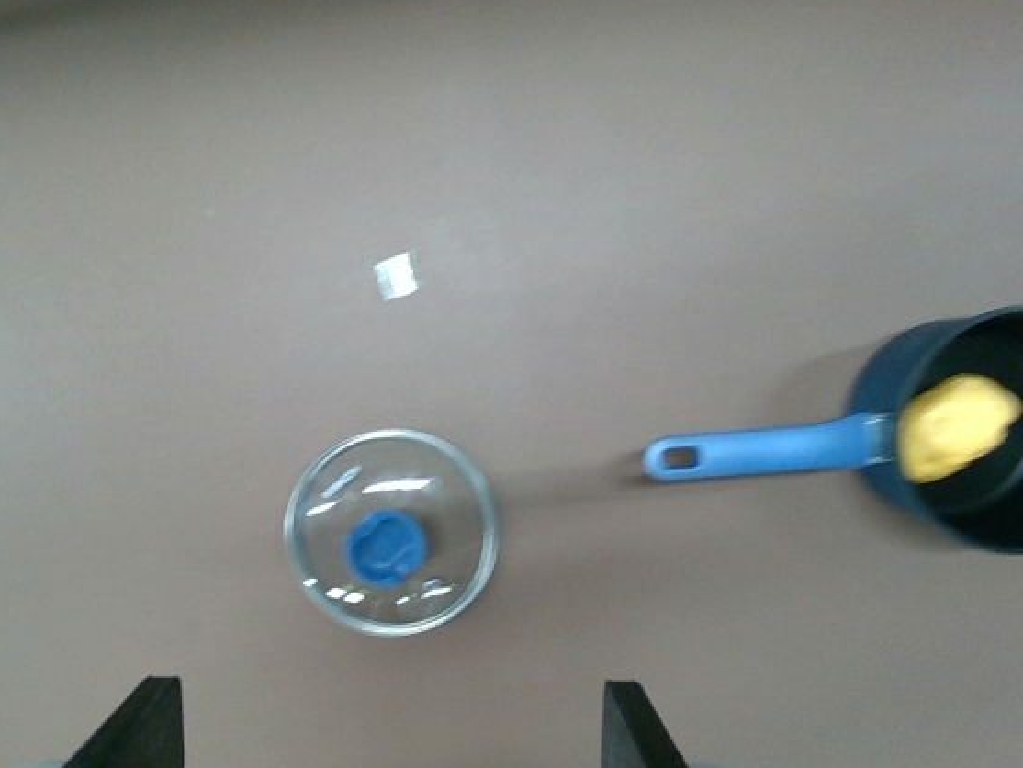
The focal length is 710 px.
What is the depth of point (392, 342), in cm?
57.5
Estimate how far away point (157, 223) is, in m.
0.575
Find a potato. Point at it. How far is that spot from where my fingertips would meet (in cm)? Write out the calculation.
Where the fingertips would meet: at (396, 694), depth ≈ 16.4 cm
Potato: at (955, 429), depth ≈ 50.3 cm
Ahead = object depth − fingertip depth = 50.3 − 16.4 = 33.9 cm
Right of the fingertips ≈ 37.8 cm
Down from the fingertips ≈ -5.9 cm
Straight-line distance = √(ahead² + right² + down²) = √(33.9² + 37.8² + (-5.9)²) = 51.1 cm
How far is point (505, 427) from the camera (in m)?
0.576
